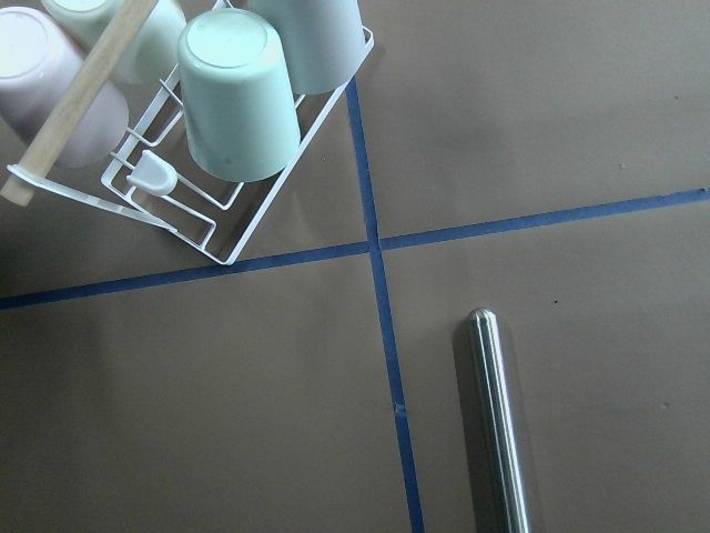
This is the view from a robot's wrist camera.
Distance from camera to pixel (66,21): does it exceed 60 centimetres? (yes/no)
No
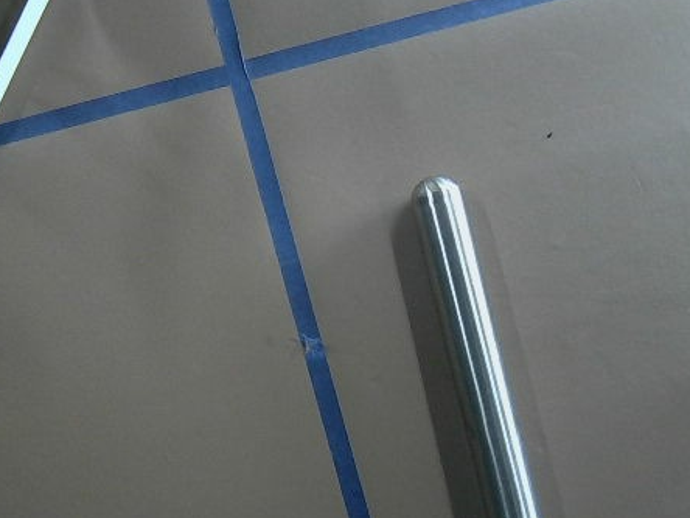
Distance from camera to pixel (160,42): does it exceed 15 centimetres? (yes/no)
Yes
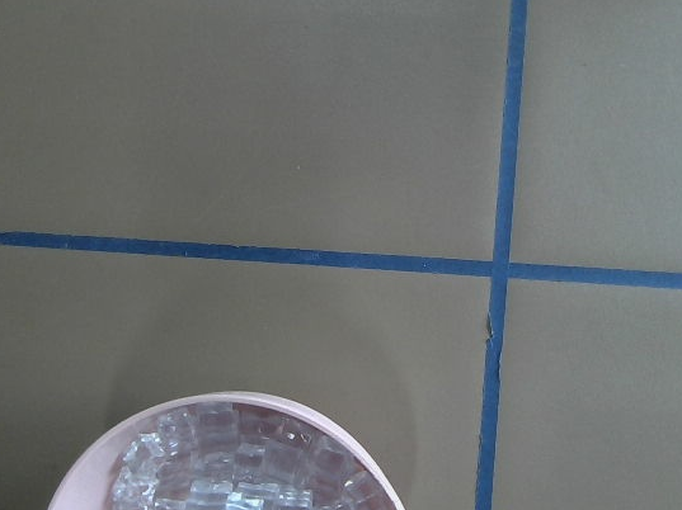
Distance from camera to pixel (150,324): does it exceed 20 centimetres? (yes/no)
Yes
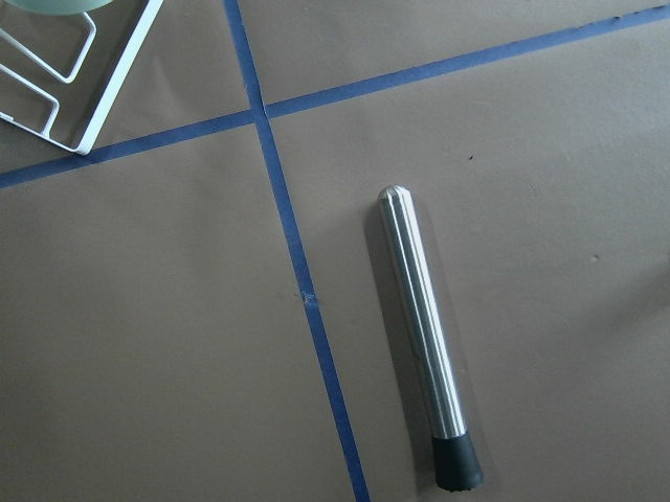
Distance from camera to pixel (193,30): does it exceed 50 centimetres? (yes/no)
No
